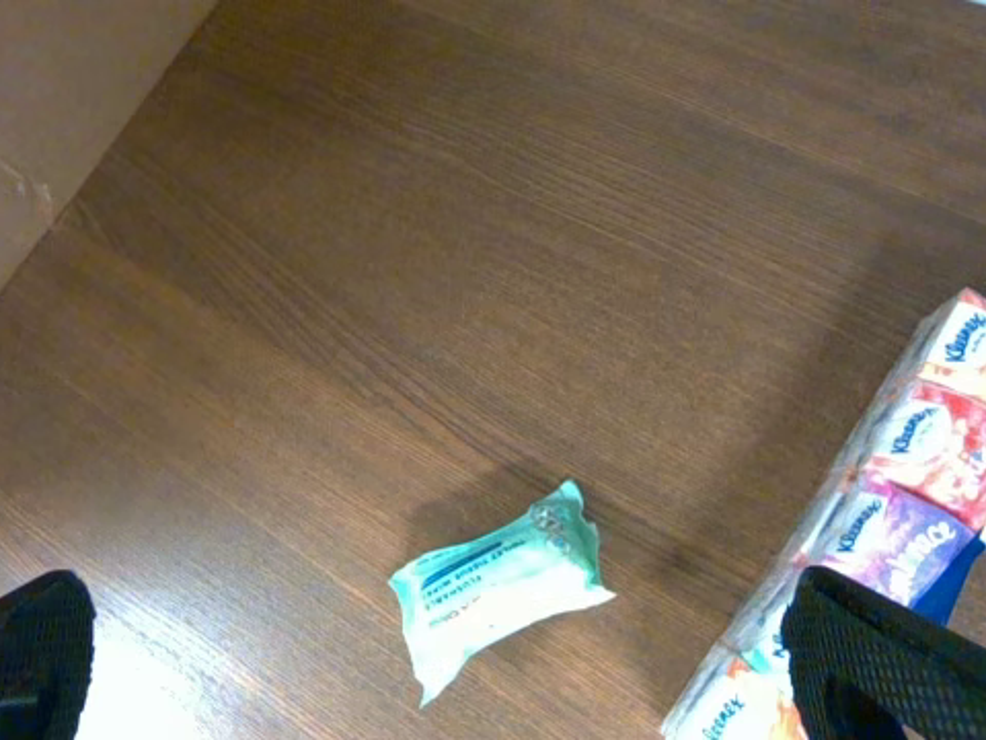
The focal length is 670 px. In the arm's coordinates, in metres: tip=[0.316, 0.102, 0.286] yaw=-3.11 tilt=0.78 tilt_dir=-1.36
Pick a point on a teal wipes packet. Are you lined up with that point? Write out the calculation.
Teal wipes packet: pixel (485, 586)
Where the gripper would land if lowered straight down: (550, 591)
Offset right in the picture: about -0.033 m
Offset up in the picture: about 0.002 m
Picture right, in the arm's axes = (cos(yaw), sin(yaw)) = (cos(-3.11), sin(-3.11)) = (-1.000, -0.032)
Picture up, in the arm's axes = (-sin(yaw), cos(yaw)) = (0.032, -1.000)
Move = offset right * picture right + offset up * picture up = -0.033 * (-1.000, -0.032) + 0.002 * (0.032, -1.000) = (0.033, -0.001) m
Target = tip + move = (0.316, 0.102) + (0.033, -0.001) = (0.349, 0.101) m
Distance to move = sqrt(0.033^2 + (-0.001)^2) = 0.033 m
Lined up (within 0.02 m)? 0.033 >= 0.02, so no
